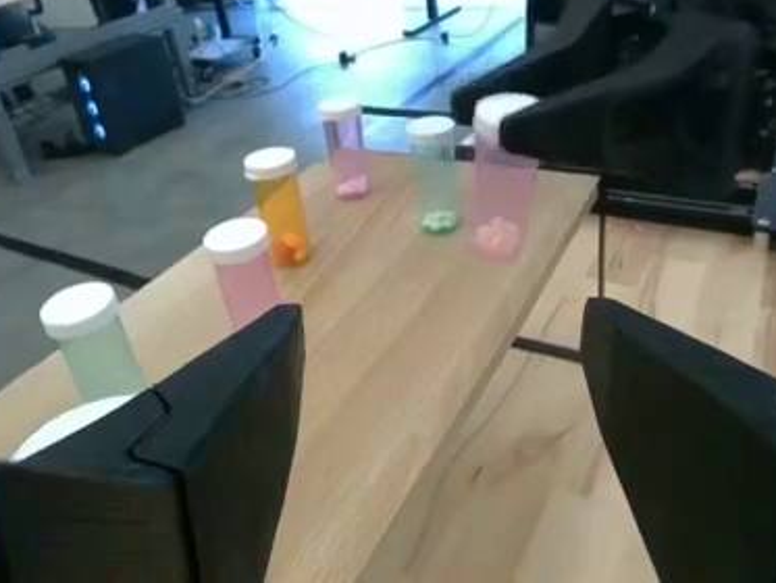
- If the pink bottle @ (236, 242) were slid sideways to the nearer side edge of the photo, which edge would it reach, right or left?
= left
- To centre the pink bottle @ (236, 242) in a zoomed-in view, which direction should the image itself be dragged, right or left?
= right
